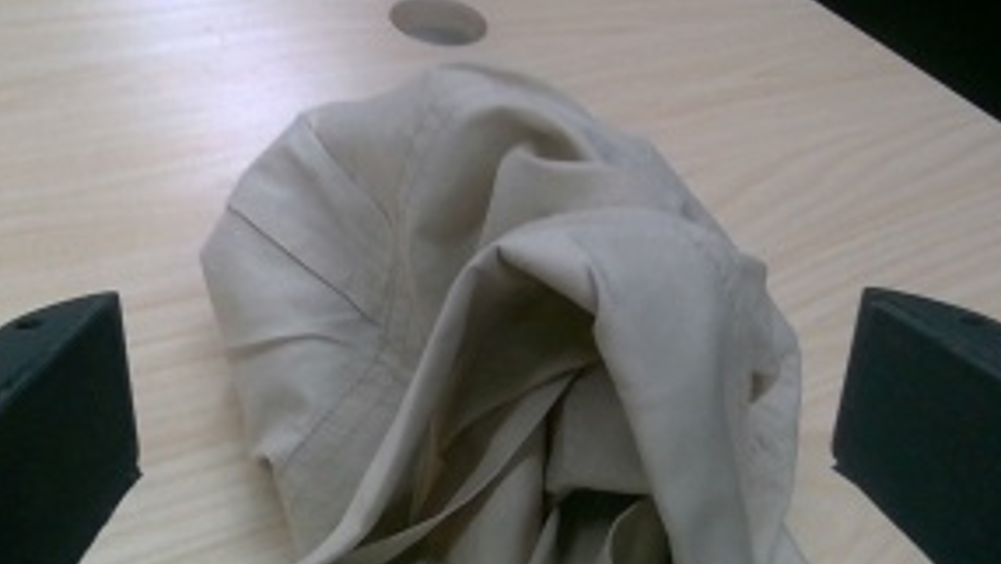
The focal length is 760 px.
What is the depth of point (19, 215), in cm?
25.2
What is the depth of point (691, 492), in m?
0.098
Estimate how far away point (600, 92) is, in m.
0.354
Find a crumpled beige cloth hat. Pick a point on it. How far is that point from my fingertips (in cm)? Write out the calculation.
Where the fingertips would meet: pixel (474, 320), depth ≈ 11.4 cm
Crumpled beige cloth hat: pixel (505, 376), depth ≈ 12.1 cm
Ahead = object depth - fingertip depth = 12.1 - 11.4 = 0.7 cm
Right of the fingertips ≈ 0.6 cm
Down from the fingertips ≈ 0.9 cm
Total distance = √(ahead² + right² + down²) = √(0.7² + 0.6² + 0.9²) = 1.3 cm
